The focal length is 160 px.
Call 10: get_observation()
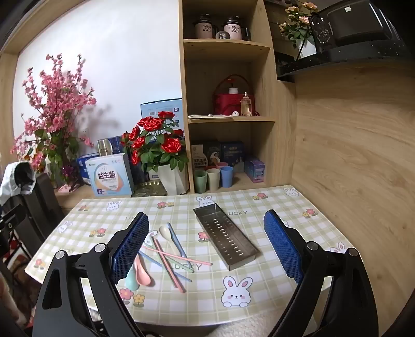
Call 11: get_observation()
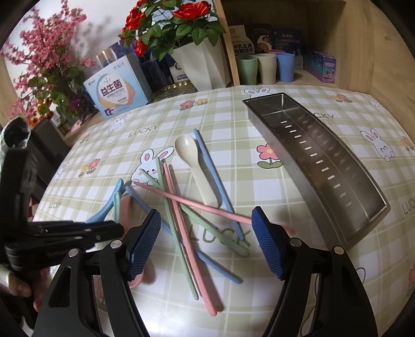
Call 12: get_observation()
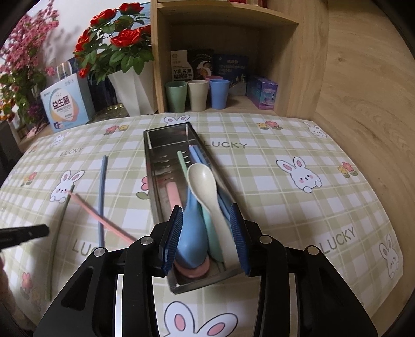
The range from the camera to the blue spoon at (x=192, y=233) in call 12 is 160 mm.
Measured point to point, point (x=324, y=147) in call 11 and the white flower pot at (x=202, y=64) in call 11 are 385 mm apart.
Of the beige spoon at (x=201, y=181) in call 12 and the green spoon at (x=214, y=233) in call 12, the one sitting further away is the beige spoon.
